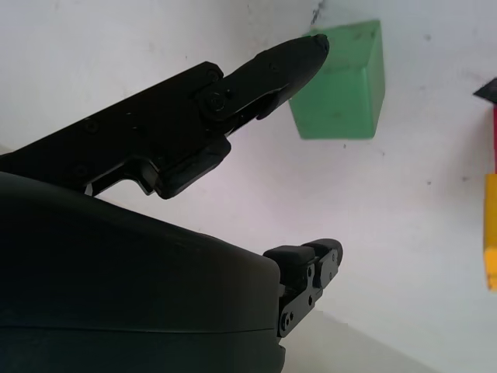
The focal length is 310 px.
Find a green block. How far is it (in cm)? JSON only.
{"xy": [342, 85], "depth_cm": 15.2}
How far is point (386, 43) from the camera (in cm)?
17.8
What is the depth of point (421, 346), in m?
0.613
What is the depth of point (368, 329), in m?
0.663
